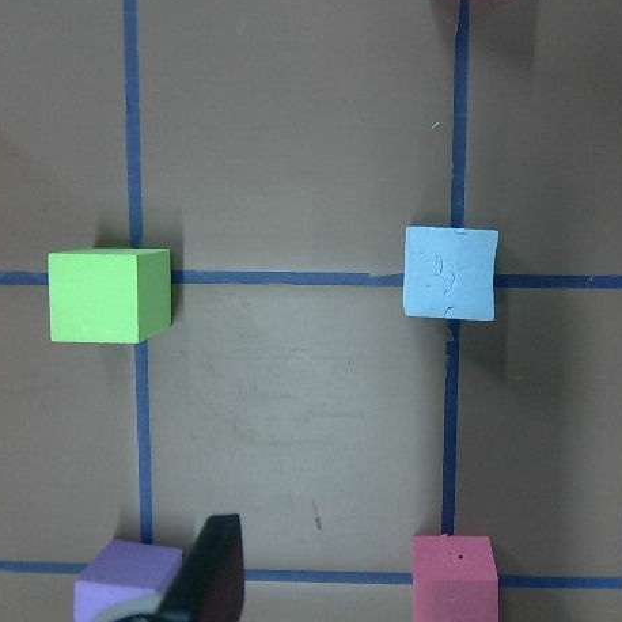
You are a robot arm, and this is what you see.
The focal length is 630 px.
The lateral move that lines the hand up with the top blue block is 3.0 centimeters right.
From the hand camera's perspective, the top blue block is offset from the gripper centerline by 5.3 centimeters up.
